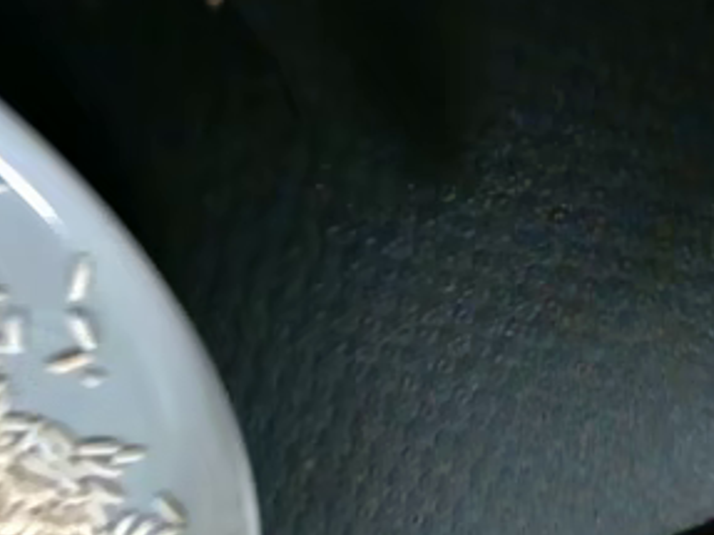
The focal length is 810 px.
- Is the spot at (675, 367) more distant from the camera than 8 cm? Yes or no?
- yes
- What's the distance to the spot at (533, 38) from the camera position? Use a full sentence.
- Relative to the camera, the spot at (533, 38) sits at a depth of 11 cm.
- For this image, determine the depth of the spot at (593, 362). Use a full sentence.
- The distance from the camera to the spot at (593, 362) is 14 cm.
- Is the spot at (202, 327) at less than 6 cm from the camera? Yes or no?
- no
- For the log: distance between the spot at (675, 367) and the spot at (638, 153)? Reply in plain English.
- Straight-line distance, the spot at (675, 367) to the spot at (638, 153): 4 cm.
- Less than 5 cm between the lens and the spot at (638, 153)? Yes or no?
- no
